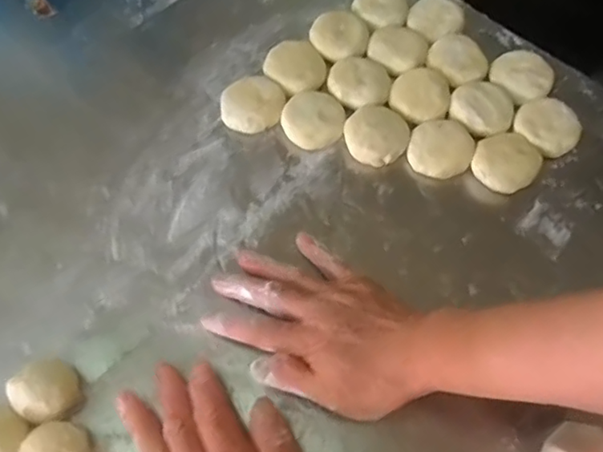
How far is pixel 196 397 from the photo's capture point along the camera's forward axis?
1.351ft

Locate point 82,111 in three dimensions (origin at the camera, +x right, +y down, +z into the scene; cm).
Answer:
(-20.1, -10.5, 54.8)

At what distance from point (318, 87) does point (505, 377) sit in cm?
31.3

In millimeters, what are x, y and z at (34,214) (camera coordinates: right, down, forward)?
(-229, -10, 514)

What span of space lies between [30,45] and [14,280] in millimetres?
247

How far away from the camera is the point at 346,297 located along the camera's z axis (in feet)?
1.40

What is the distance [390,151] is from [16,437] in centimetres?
36.4

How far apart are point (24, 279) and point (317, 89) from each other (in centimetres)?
30.1

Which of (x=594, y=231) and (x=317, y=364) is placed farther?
(x=594, y=231)

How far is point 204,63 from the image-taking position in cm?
57.7

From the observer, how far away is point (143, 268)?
494mm

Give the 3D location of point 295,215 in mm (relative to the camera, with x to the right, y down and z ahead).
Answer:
(-5, -9, 511)

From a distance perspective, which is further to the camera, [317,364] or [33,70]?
[33,70]

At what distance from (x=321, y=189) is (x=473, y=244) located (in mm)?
139

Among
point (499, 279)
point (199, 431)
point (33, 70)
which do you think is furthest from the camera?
point (33, 70)

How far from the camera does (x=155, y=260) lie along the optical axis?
0.50 metres

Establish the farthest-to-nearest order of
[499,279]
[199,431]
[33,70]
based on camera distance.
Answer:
[33,70]
[499,279]
[199,431]

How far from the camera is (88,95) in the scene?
0.56 meters

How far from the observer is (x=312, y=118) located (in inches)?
20.71

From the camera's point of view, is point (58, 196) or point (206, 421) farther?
point (58, 196)

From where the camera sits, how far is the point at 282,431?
0.39 metres

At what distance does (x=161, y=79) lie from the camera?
0.56 meters

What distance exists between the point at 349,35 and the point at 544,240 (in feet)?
0.86
